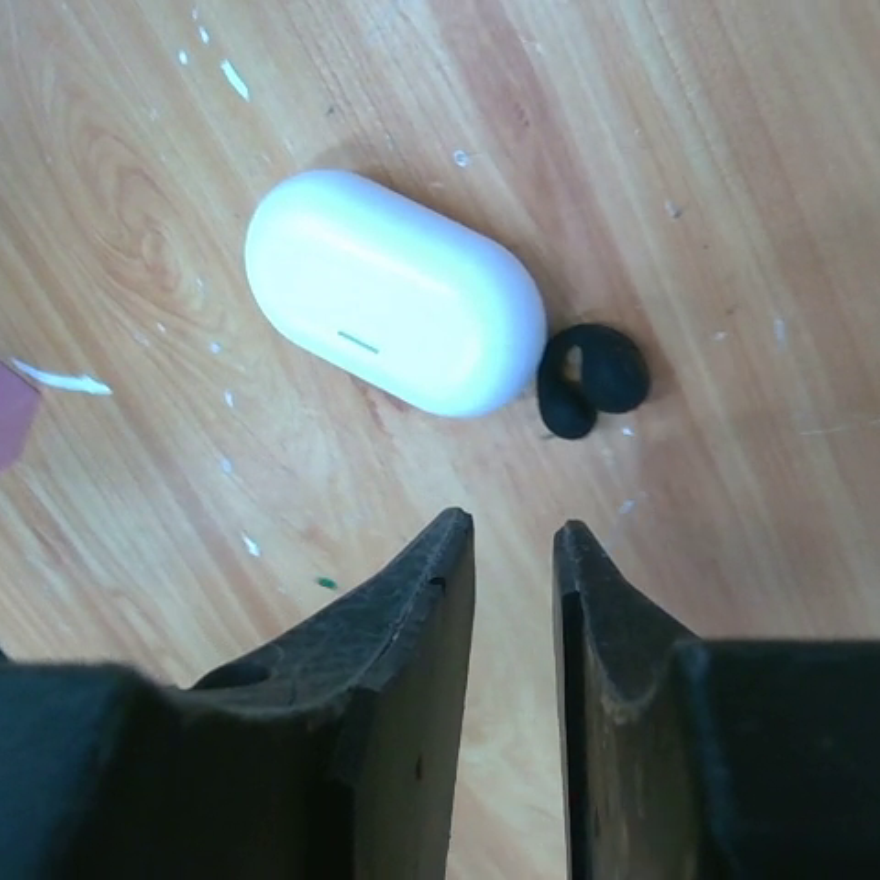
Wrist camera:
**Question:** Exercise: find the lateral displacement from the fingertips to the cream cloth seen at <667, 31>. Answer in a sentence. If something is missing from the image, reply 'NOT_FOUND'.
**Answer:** NOT_FOUND

